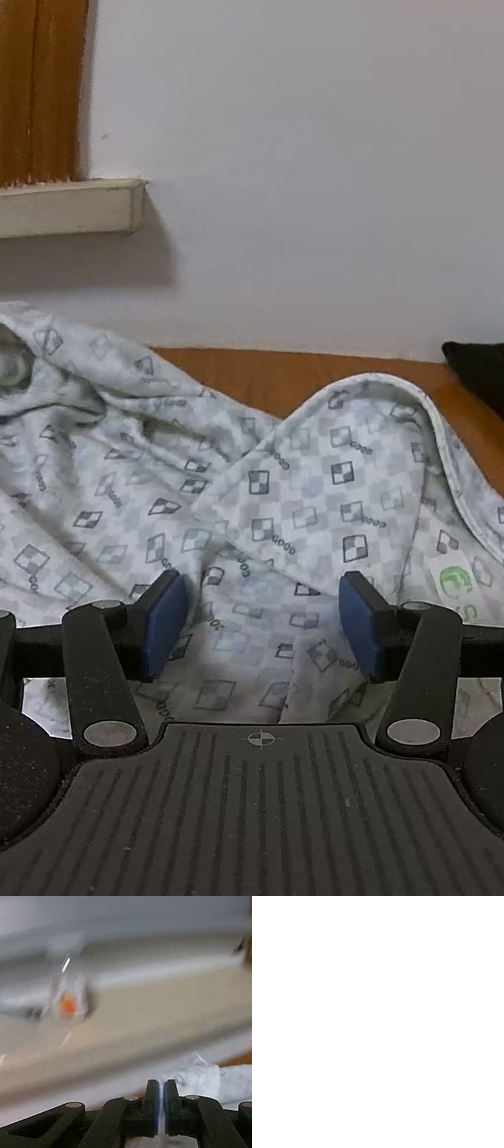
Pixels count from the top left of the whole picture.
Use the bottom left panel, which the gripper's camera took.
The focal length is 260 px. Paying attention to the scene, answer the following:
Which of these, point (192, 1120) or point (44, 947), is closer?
point (192, 1120)

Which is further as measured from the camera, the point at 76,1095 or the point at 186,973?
the point at 186,973

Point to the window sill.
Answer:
(156, 1021)

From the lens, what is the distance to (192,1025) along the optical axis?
0.918 feet

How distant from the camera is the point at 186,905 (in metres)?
0.333

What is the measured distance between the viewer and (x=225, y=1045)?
1.219 ft

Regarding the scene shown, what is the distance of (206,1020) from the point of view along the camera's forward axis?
28.5 centimetres

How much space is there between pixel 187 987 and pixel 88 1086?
18.6 centimetres

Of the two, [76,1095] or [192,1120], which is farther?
[76,1095]

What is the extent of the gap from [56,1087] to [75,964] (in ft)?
0.461

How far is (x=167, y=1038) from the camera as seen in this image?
10.78 inches

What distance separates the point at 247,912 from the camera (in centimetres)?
37.3

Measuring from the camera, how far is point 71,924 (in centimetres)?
29.2

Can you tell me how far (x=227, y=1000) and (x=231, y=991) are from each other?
0.035 metres

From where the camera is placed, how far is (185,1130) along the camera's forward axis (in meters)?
0.095

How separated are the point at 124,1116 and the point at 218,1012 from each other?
22.9cm

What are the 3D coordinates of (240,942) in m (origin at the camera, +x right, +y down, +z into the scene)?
(0.202, -0.144, 0.425)

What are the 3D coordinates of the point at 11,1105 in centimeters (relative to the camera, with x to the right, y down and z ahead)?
(-13.8, 9.7, 28.0)
